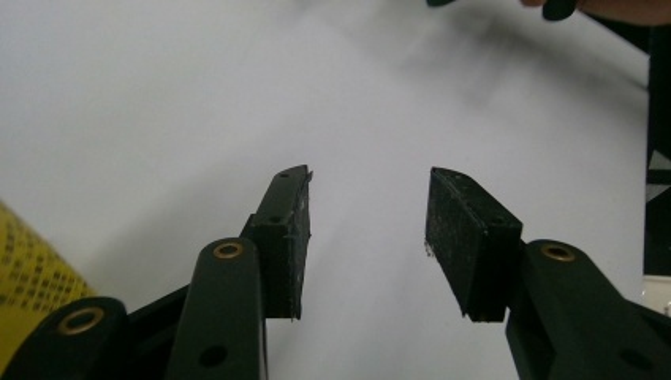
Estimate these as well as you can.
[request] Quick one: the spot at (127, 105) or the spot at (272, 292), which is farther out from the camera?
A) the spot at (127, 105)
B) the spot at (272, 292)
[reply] A
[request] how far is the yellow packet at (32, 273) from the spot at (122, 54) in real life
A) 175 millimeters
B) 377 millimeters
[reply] A
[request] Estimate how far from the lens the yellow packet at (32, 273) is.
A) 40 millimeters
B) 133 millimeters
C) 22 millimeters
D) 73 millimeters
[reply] D
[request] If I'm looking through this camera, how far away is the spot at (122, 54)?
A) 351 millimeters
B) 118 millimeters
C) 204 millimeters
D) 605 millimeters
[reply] C
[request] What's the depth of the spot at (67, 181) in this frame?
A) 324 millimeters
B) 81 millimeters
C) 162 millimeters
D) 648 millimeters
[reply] C
